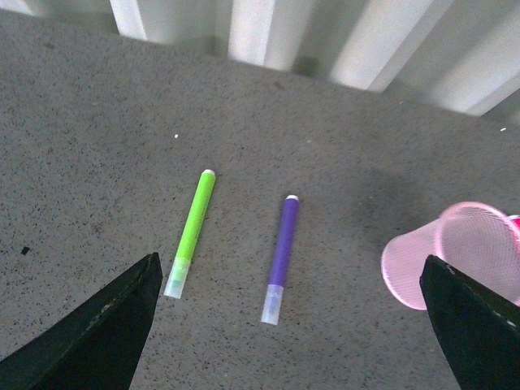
> If I add a logo on one half, which half makes it overlap the cup, left or right?
right
> If someone blew on the cup from the side facing away from the middle of the photo, which way would it drift in the image, right or left?
left
